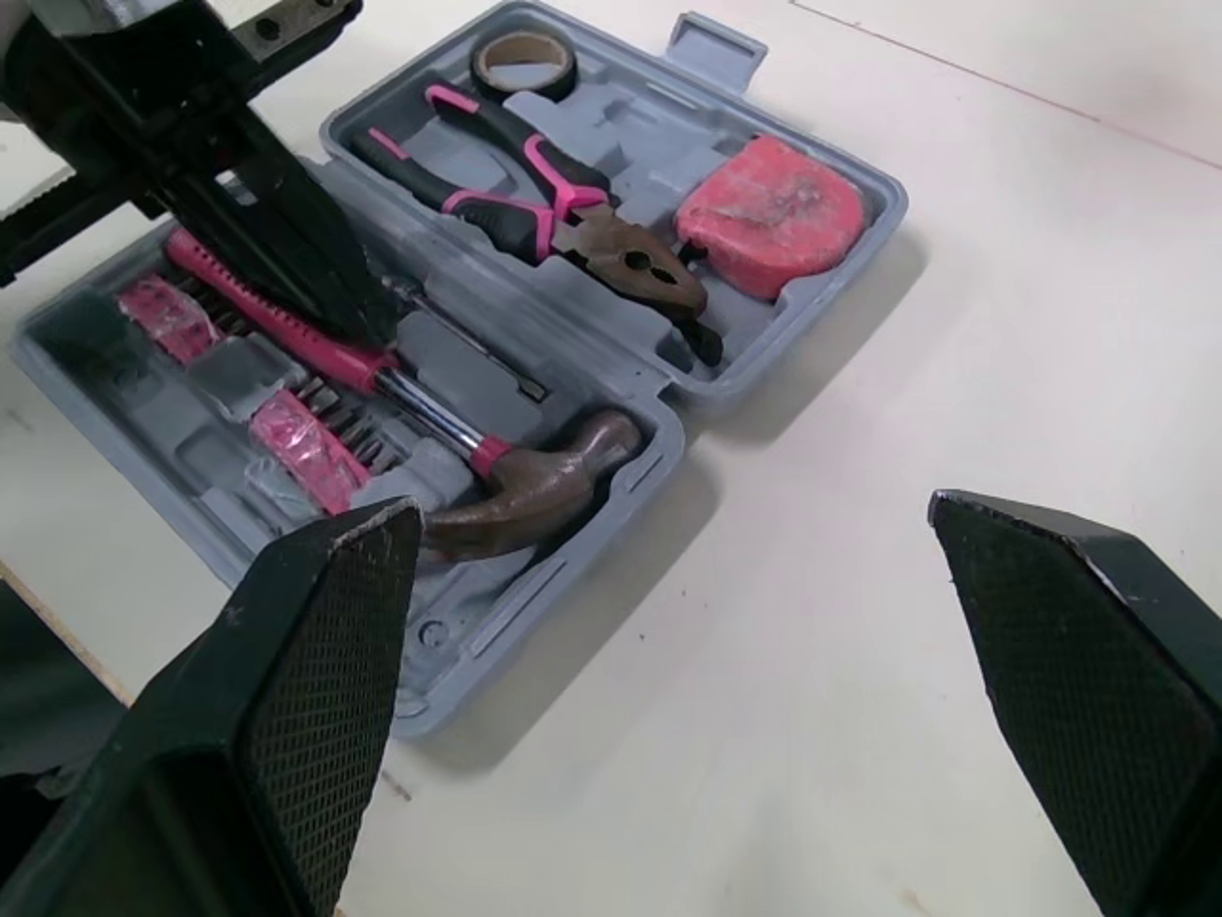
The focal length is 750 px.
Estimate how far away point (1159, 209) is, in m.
0.290
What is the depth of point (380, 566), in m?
0.087
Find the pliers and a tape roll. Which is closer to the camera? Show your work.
Pliers: at (583, 230), depth: about 26.2 cm
Tape roll: at (520, 62), depth: about 32.1 cm
Compare the depths: 26.2 < 32.1
Answer: pliers
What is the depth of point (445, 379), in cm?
23.5
